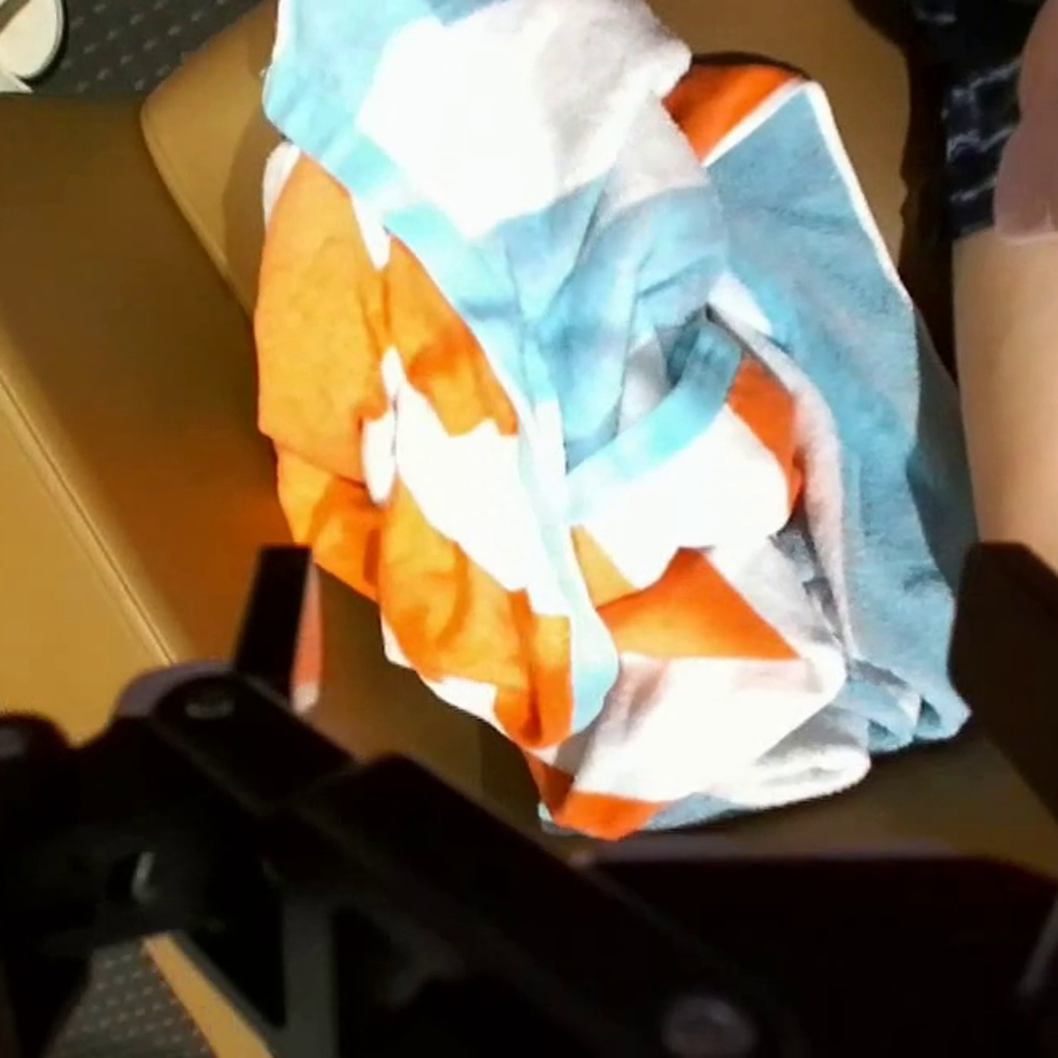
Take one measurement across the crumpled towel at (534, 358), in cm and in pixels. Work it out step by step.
Actual span: about 33.2 cm
Edges: (260, 402), (910, 298)
Apparent span = sqrt((910 - 260)^2 + (402 - 298)^2) = 658 px
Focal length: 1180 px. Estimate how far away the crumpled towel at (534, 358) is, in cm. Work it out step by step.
Depth = focal length * actual span / apparent span = 1180 * 33.2 / 658 = 59.5 cm
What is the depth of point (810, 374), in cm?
63.3
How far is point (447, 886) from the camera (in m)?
0.084
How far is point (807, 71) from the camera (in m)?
0.599
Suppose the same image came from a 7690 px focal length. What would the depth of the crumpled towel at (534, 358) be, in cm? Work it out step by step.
Depth = focal length * actual span / apparent span = 7690 * 33.2 / 658 = 388.0 cm
